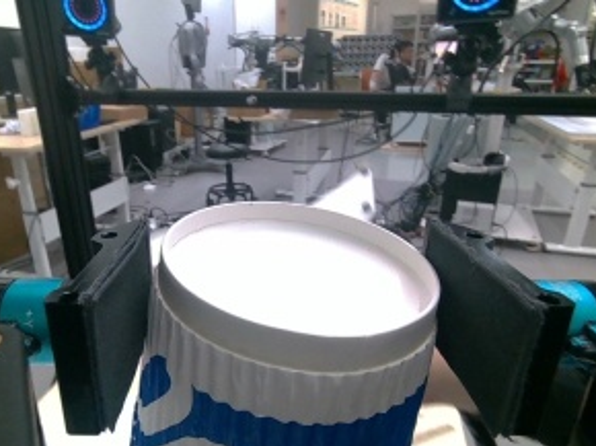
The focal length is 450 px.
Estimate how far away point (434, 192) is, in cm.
282.0
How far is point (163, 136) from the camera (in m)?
4.365
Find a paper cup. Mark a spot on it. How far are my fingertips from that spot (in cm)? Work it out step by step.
Where the fingertips would meet: pixel (285, 276), depth ≈ 11.4 cm
Paper cup: pixel (290, 340), depth ≈ 6.8 cm
Ahead = object depth - fingertip depth = 6.8 - 11.4 = -4.6 cm
Right of the fingertips ≈ -0.3 cm
Down from the fingertips ≈ 0.7 cm
Straight-line distance = √(ahead² + right² + down²) = √((-4.6)² + (-0.3)² + 0.7²) = 4.7 cm
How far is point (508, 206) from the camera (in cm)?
294.0
